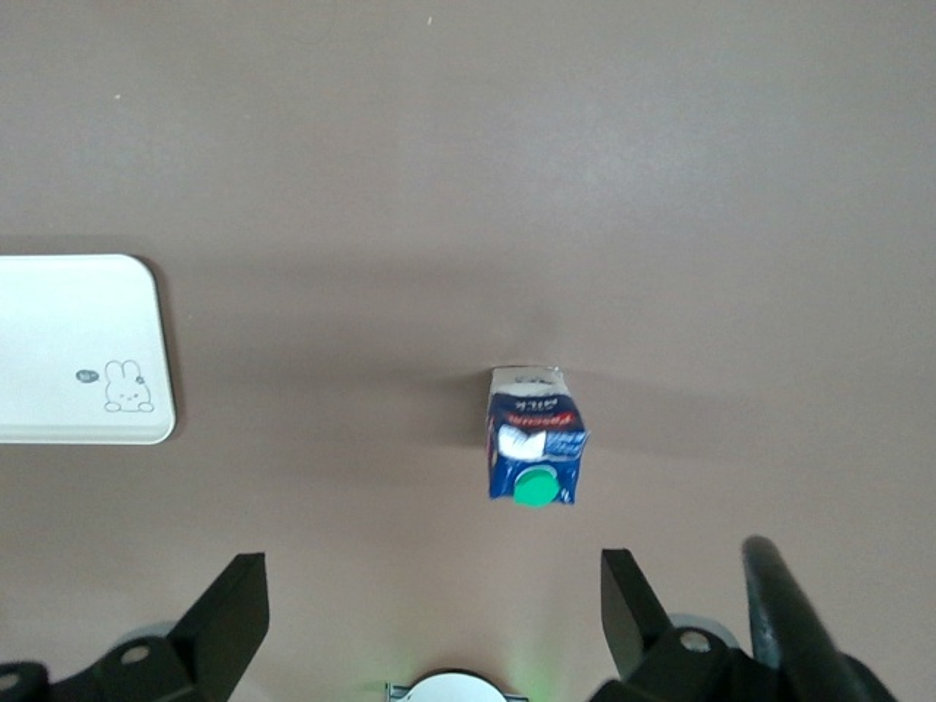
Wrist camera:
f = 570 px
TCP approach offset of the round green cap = 26cm
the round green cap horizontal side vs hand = Right
